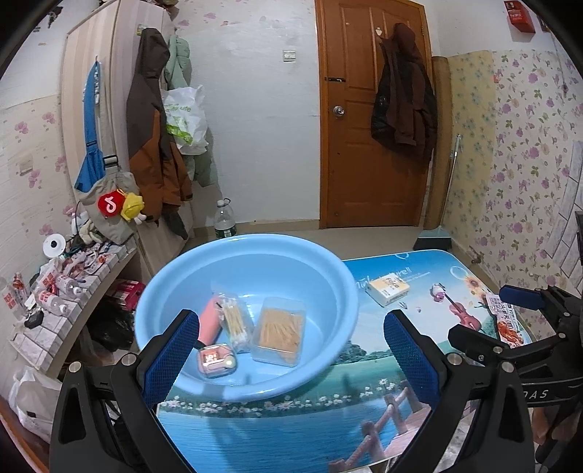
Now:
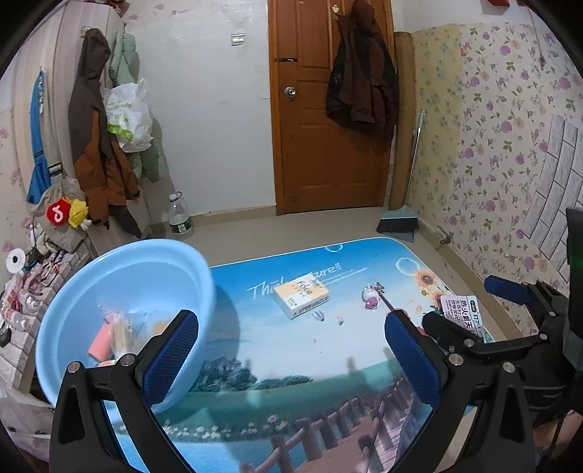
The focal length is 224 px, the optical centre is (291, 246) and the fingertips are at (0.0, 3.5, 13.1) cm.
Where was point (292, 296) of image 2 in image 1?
[385, 288]
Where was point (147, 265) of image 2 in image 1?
[258, 257]
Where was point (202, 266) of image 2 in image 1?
[335, 259]
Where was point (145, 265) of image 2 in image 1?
[255, 257]
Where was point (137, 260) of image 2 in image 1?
[249, 250]
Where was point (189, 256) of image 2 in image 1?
[314, 250]
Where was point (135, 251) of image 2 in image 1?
[245, 242]
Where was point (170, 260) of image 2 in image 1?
[287, 253]
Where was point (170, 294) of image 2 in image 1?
[276, 284]
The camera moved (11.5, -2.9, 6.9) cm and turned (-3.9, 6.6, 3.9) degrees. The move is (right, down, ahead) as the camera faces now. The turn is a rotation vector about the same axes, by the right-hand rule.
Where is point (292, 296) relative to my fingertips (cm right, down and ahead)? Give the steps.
In image 1: (385, 288)
Lens distortion: too large to triangulate
Depth by eye ≈ 29.0 cm
Right of the camera = (x − centre x) × depth ÷ focal length = (292 − 291) × 29.0 ÷ 224 = 0.1 cm
Down from the camera = (y − centre y) × depth ÷ focal length = (296 − 246) × 29.0 ÷ 224 = 6.5 cm
From the fingertips = (right, down, depth) − fingertips = (0.1, 6.5, 29.0) − (0.0, 3.5, 13.1) = (0.1, 3.0, 15.9) cm
Would closing now pinch that exact spot? no
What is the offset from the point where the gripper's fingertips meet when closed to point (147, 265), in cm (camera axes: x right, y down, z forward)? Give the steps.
In image 1: (258, 257)
Lens distortion: too large to triangulate
Depth by eye ≈ 27.6 cm
Right of the camera ≈ -20.7 cm
Down from the camera ≈ 2.8 cm
From the fingertips = (right, down, depth) − fingertips = (-20.7, 2.8, 27.6) − (0.0, 3.5, 13.1) = (-20.7, -0.7, 14.5) cm
Would closing now pinch that exact spot? no
